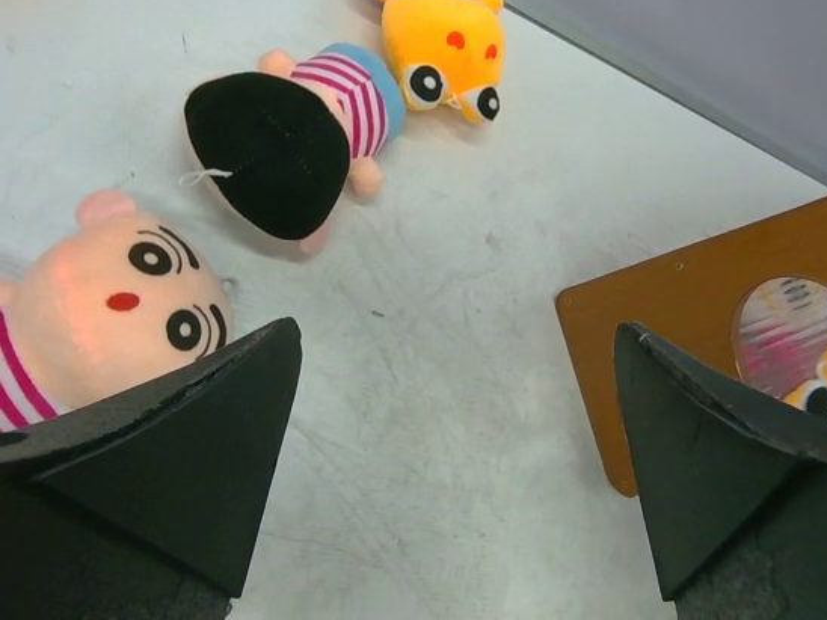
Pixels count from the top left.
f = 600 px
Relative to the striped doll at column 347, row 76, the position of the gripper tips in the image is lower.
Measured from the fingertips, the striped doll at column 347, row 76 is 13 inches away.
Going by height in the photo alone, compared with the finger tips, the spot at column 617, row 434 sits lower.
